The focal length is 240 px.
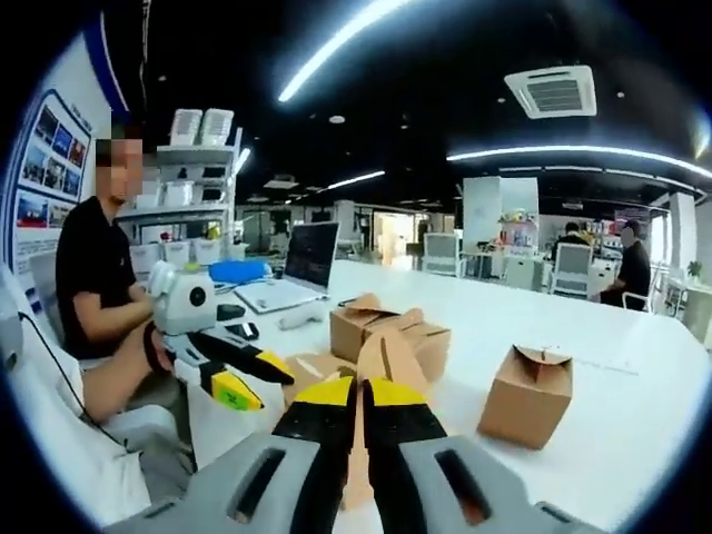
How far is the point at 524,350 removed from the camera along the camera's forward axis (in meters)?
0.21

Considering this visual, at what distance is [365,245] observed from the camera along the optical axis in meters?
5.56

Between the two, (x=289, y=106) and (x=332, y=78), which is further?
(x=289, y=106)

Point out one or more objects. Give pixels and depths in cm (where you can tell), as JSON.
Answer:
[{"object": "laptop", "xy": [305, 257], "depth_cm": 88.8}, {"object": "box", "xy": [313, 368], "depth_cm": 23.1}, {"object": "seated person", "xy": [94, 278]}]

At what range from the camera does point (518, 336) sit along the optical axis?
0.44m

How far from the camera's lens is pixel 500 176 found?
4.40 metres

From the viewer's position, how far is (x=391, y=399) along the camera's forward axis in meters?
0.08

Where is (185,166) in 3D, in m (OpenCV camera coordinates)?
(-1.928, -1.128, 1.873)

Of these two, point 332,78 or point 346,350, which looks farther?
point 332,78

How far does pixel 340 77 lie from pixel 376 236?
12.849 feet

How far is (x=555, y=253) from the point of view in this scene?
1.82 m

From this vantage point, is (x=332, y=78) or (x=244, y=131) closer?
(x=332, y=78)

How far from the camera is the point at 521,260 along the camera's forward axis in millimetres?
2513

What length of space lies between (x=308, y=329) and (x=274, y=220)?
5.71 m

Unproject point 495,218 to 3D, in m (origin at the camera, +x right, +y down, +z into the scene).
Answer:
(2.938, -1.078, 4.396)

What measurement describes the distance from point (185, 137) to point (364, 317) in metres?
2.38

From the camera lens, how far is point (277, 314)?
617 mm

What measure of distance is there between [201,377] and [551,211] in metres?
6.58
